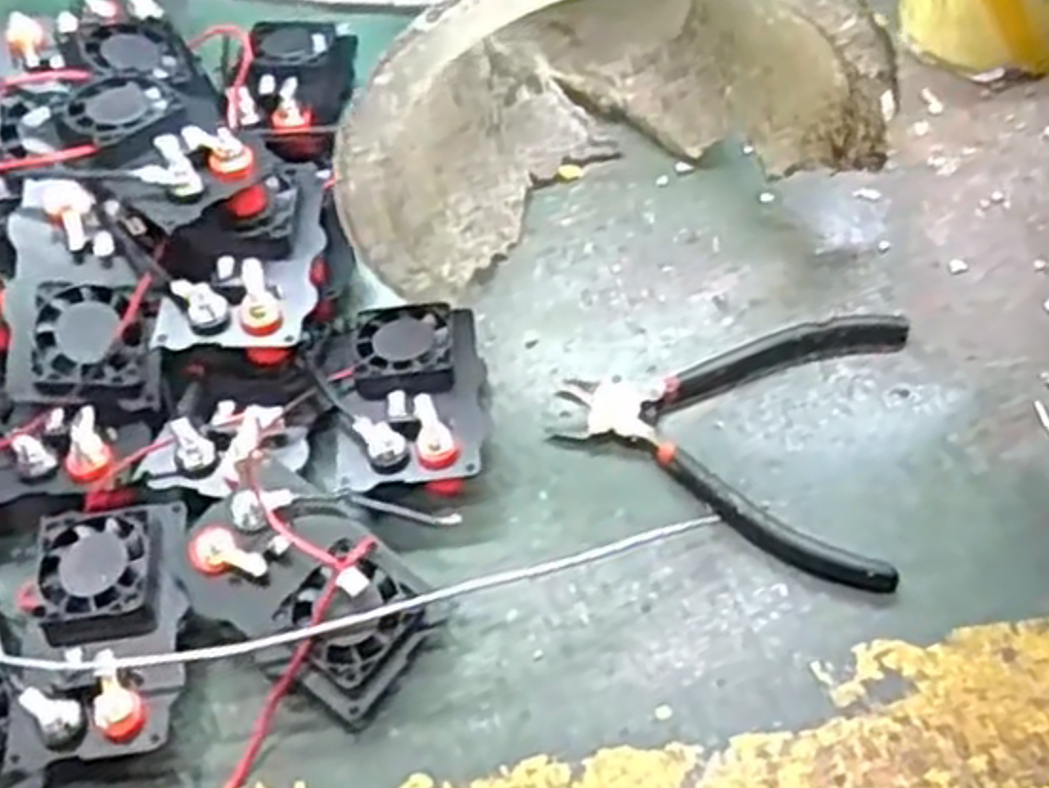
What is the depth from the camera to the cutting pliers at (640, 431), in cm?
49.5
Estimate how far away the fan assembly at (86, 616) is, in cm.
44.4
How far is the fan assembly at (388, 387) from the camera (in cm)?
49.4
